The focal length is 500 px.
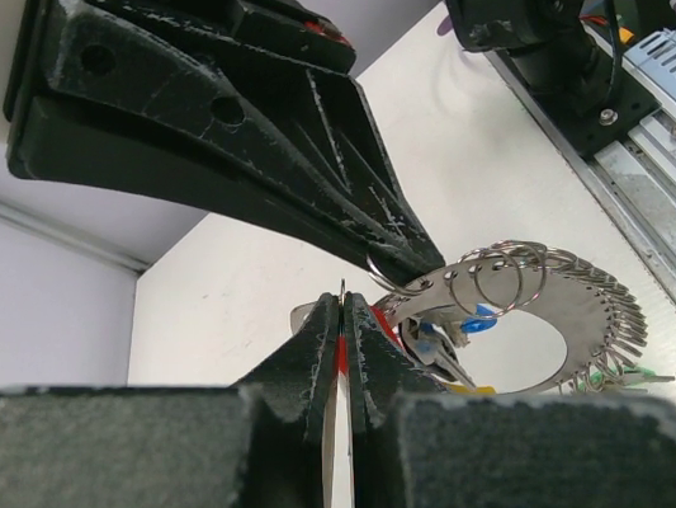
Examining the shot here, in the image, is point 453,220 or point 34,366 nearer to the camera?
point 453,220

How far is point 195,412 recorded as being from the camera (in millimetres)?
34

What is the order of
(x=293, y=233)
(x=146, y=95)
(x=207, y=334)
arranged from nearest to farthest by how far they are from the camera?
(x=146, y=95) < (x=293, y=233) < (x=207, y=334)

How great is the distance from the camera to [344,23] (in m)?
0.703

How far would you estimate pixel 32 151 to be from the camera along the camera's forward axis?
13.2 centimetres

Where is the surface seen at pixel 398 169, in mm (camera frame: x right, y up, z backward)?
(70, 96, -565)

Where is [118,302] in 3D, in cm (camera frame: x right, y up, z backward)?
(-39.7, -8.8, -90.5)

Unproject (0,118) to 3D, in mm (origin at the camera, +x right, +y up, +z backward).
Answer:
(-94, 38, -138)

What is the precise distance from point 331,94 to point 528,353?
0.936 feet

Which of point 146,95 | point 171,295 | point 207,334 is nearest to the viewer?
point 146,95

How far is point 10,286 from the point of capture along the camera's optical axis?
77.4 cm

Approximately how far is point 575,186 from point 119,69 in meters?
0.384

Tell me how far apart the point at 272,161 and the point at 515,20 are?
0.305 meters

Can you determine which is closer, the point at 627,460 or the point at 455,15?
the point at 627,460

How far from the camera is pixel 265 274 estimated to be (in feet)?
2.159

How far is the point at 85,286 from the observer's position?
34.39 inches

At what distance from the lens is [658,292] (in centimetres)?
33.6

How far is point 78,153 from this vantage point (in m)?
0.135

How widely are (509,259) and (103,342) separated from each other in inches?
32.65

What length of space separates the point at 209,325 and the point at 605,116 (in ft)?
1.778

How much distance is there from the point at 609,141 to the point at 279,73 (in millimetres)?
347

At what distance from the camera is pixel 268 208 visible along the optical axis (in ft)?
0.496

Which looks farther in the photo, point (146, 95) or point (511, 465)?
point (146, 95)
